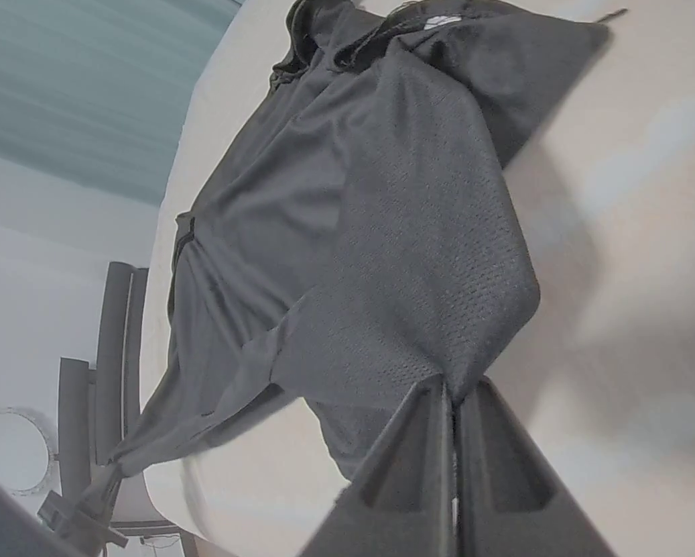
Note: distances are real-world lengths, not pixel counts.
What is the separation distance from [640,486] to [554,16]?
182mm

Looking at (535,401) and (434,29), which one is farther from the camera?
(434,29)

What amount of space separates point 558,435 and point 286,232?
220 millimetres

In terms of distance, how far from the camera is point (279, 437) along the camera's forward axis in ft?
0.79

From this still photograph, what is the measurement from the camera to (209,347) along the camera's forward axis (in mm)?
369

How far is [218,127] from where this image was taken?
0.59 metres

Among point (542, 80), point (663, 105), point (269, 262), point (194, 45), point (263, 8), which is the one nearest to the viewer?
point (663, 105)

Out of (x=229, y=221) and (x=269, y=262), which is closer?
(x=269, y=262)

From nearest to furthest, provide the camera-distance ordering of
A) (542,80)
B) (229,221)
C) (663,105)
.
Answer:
(663,105), (542,80), (229,221)

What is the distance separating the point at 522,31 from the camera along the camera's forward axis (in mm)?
103

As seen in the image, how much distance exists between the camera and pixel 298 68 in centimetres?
29.2

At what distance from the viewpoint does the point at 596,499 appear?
0.275ft

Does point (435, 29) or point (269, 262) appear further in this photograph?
point (269, 262)

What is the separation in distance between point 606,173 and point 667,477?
9.8 cm

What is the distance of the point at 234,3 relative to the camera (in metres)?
1.24

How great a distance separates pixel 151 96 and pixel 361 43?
1979 mm

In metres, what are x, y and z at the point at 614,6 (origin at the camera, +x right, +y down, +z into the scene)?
(0.100, -0.104, 0.080)

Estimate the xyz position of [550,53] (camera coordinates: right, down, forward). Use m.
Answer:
(0.075, -0.085, 0.098)

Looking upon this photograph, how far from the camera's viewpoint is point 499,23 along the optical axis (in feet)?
0.35

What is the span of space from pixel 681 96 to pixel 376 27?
0.16 metres

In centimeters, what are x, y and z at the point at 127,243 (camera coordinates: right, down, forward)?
(-151.6, -17.2, 228.2)

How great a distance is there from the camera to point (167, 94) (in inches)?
64.51

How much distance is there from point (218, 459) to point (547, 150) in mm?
383
